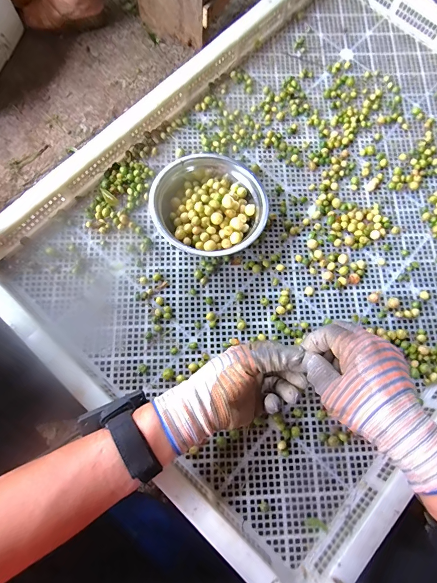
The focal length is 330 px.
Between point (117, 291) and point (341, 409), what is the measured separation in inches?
12.17

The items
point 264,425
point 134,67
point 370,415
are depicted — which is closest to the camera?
point 370,415

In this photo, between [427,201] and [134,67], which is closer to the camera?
[427,201]

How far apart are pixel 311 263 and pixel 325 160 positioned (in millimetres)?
171

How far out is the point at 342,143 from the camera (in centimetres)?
51.5

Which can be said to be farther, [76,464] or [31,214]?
[31,214]

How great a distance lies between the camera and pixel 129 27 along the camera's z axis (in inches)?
36.44

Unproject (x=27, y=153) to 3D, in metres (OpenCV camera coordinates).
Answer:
(-0.467, -0.338, 0.804)

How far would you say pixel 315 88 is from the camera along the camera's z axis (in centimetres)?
54.3

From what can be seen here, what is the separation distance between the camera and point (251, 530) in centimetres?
37.5

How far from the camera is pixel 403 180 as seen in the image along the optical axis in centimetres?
50.3

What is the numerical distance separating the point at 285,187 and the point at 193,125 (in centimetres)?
17.6

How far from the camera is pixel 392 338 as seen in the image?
0.431m

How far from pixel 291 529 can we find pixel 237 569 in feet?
0.259

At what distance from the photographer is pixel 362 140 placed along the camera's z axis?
1.705 feet

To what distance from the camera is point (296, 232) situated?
0.483 meters

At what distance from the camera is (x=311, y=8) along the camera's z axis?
1.900 ft

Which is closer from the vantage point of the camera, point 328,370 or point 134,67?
point 328,370

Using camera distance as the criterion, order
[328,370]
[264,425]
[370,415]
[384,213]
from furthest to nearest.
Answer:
[384,213] → [264,425] → [328,370] → [370,415]

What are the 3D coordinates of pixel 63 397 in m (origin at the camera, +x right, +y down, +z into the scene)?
(-0.165, 0.113, 0.350)

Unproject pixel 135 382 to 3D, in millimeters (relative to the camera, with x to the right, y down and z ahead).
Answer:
(-105, 114, 415)

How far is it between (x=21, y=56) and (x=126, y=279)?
0.828m

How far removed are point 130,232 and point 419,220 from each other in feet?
1.391
